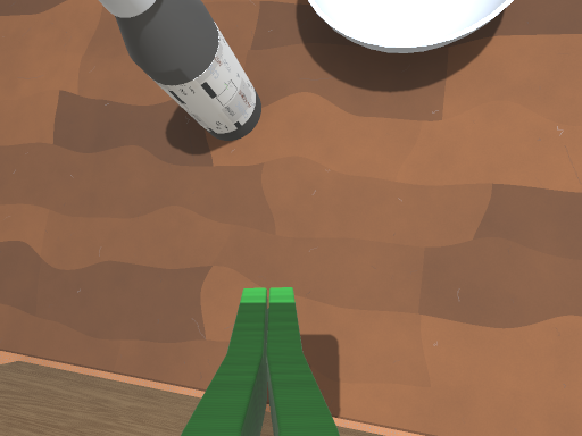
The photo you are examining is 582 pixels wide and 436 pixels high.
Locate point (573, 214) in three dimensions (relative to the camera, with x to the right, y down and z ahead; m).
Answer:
(0.173, -0.002, 0.236)

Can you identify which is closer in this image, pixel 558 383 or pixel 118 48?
pixel 558 383

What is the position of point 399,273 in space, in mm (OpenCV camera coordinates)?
(71, 36, 251)

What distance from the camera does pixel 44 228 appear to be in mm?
314

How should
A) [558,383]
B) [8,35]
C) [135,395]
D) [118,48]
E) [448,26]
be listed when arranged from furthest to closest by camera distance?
[135,395] → [8,35] → [118,48] → [448,26] → [558,383]

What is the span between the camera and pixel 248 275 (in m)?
0.272

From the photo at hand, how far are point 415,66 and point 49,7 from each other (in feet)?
1.090

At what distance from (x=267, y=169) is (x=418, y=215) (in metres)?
0.110

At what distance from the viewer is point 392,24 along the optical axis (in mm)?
278

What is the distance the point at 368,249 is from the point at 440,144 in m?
0.085

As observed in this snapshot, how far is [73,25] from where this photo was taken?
13.61 inches

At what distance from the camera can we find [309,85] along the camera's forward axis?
288 mm

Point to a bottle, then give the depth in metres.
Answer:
[190,63], 0.199 metres

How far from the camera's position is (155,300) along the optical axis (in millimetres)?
283

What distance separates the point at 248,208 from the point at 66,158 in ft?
0.547

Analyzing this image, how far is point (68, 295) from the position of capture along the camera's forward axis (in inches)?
11.76

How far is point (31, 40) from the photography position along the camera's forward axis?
0.353m

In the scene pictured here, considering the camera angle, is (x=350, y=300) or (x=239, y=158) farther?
(x=239, y=158)
